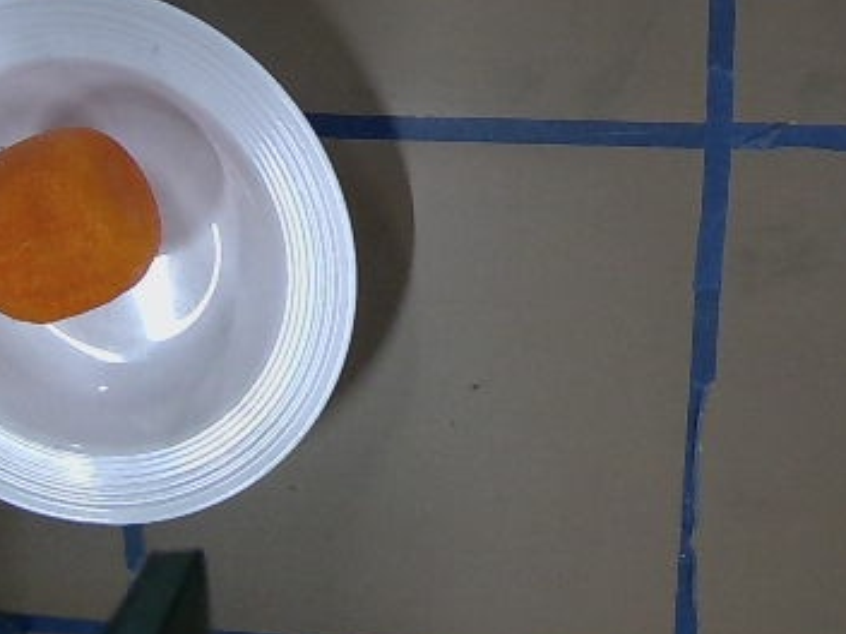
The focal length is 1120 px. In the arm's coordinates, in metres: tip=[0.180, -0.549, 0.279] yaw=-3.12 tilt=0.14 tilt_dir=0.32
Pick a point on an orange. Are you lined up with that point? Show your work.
Orange: at (51, 226)
Spot straight below the gripper: (588, 199)
Error right in the image ≈ -0.190 m
Error up in the image ≈ 0.002 m
Image right, in the arm's axes = (cos(yaw), sin(yaw)) = (cos(-3.12), sin(-3.12)) = (-1.000, -0.022)
Image up, in the arm's axes = (-sin(yaw), cos(yaw)) = (0.022, -1.000)
Move = error right × image right + error up × image up = -0.190 × (-1.000, -0.022) + 0.002 × (0.022, -1.000) = (0.190, 0.002) m
Target = tip + move = (0.180, -0.549) + (0.190, 0.002) = (0.370, -0.547) m
Distance to move = √(0.190² + 0.002²) = 0.190 m
Lined up (within 0.02 m)? 0.190 ≥ 0.02, so no
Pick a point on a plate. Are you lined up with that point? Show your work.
Plate: at (147, 407)
Spot straight below the gripper: (588, 199)
Error right in the image ≈ -0.185 m
Error up in the image ≈ -0.088 m
Image right, in the arm's axes = (cos(yaw), sin(yaw)) = (cos(-3.12), sin(-3.12)) = (-1.000, -0.022)
Image up, in the arm's axes = (-sin(yaw), cos(yaw)) = (0.022, -1.000)
Move = error right × image right + error up × image up = -0.185 × (-1.000, -0.022) + (-0.088) × (0.022, -1.000) = (0.183, 0.092) m
Target = tip + move = (0.180, -0.549) + (0.183, 0.092) = (0.363, -0.457) m
Distance to move = √(0.183² + 0.092²) = 0.205 m
Lined up (within 0.02 m)? 0.205 ≥ 0.02, so no
